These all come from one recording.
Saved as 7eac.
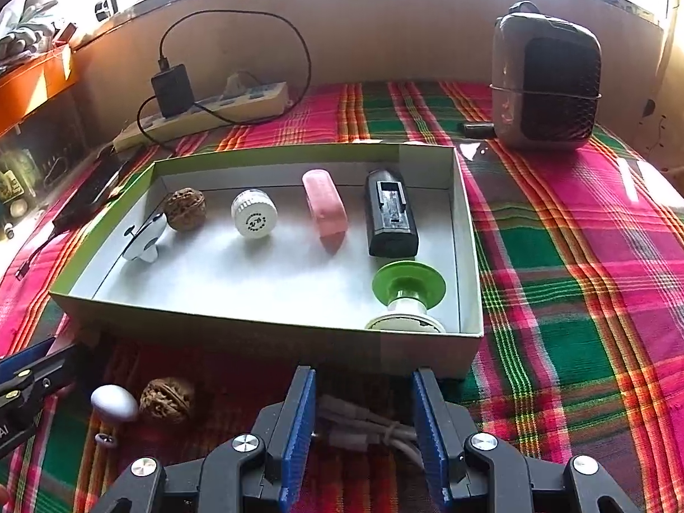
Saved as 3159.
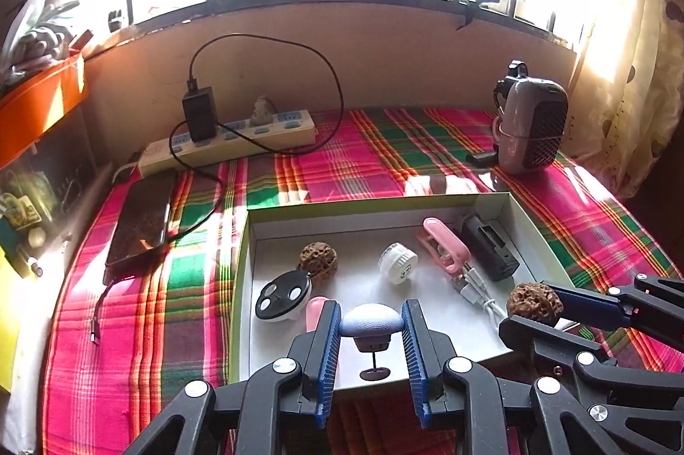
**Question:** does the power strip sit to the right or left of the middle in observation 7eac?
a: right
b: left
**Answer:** b: left

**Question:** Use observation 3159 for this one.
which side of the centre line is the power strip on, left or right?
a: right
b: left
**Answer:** b: left

